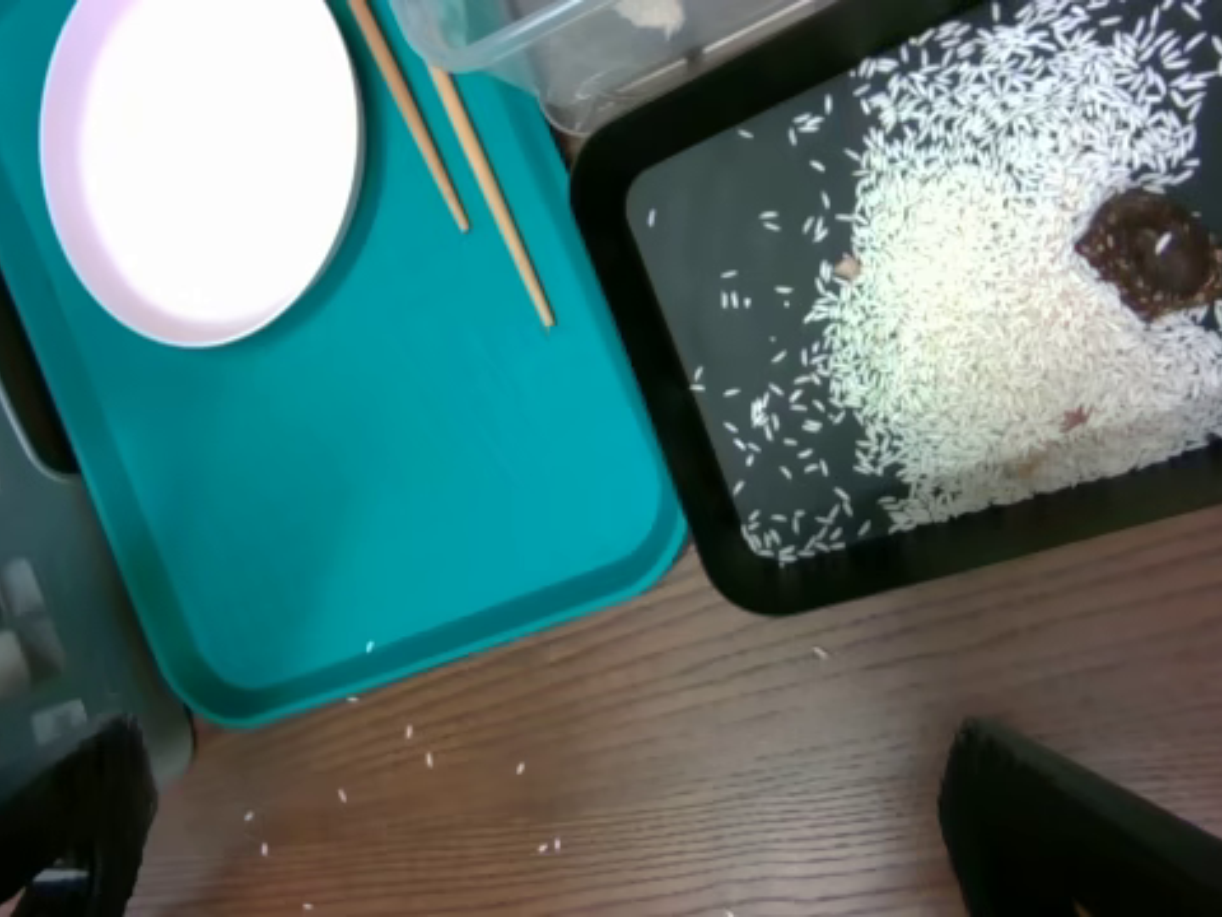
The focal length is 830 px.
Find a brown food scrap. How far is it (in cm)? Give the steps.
Pixel: (1151, 250)
Opposite edges: (1104, 204), (1203, 303)
Size in the image = √((1203 - 1104)² + (303 - 204)²) = 140 px
Actual size ≈ 4.4 cm
Depth = focal length × actual size / size in the image = 830 × 4.4 / 140 = 26.1 cm
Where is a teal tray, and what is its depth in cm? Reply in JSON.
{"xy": [378, 480], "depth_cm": 38.9}
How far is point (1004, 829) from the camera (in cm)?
8.3
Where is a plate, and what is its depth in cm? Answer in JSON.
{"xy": [202, 113], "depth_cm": 39.4}
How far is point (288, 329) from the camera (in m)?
0.40
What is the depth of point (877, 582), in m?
0.30
